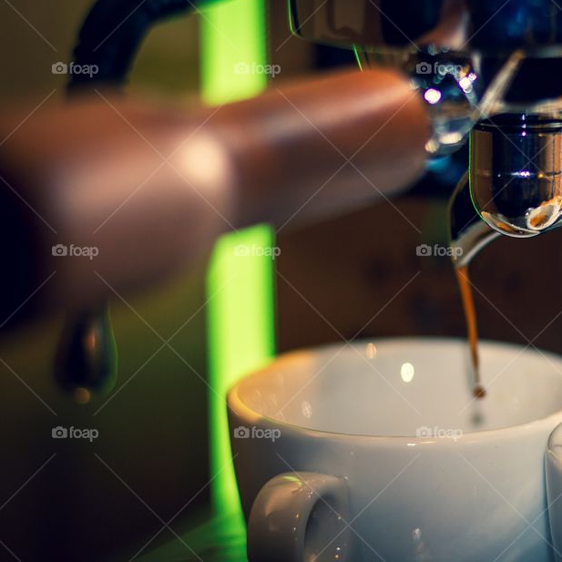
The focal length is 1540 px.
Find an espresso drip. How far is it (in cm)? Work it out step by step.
Pixel: (470, 326)
Edge pixels: (463, 266), (480, 397)
Apparent size = sqrt((480 - 463)^2 + (397 - 266)^2) = 132 px
Real size: about 3.0 cm
Depth = focal length * real size / apparent size = 1540 * 3.0 / 132 = 35.0 cm
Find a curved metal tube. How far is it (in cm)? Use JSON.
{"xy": [560, 193], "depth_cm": 29.2}
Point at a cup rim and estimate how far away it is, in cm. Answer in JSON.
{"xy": [467, 437], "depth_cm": 32.2}
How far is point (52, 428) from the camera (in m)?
0.367
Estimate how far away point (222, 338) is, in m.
0.453
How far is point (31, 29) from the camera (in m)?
0.352
